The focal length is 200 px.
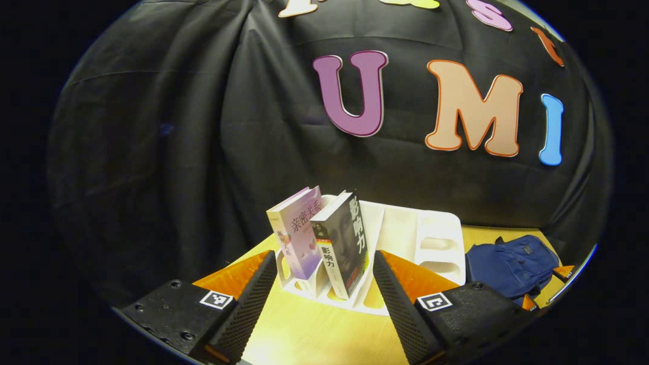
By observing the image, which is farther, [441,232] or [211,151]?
[211,151]

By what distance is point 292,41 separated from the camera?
511mm

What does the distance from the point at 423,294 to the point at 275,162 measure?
69.1cm

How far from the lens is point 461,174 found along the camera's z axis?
1.646ft

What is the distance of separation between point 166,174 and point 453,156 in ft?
3.054

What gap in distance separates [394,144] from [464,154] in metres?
0.231

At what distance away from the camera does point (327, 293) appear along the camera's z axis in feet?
1.232

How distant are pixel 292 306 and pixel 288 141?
0.600 metres

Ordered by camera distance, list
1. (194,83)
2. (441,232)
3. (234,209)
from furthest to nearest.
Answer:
1. (234,209)
2. (194,83)
3. (441,232)

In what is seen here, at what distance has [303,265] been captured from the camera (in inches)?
13.40

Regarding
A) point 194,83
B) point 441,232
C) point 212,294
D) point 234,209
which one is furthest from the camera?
point 234,209

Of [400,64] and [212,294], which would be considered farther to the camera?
[400,64]

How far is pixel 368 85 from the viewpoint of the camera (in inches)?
18.21

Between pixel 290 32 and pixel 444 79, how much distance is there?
570 millimetres

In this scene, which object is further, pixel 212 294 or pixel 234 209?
pixel 234 209

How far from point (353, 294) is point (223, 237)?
613 mm

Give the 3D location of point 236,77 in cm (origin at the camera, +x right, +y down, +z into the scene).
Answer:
(-32.0, -42.1, 53.9)

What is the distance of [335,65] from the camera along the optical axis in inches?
19.53

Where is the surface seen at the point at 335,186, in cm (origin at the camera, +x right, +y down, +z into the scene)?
(4.0, 1.6, 73.0)

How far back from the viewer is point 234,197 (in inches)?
28.63

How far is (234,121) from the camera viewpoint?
1.963 feet

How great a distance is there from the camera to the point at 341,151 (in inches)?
25.41

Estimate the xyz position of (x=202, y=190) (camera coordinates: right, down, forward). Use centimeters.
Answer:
(-44.6, 4.0, 60.5)
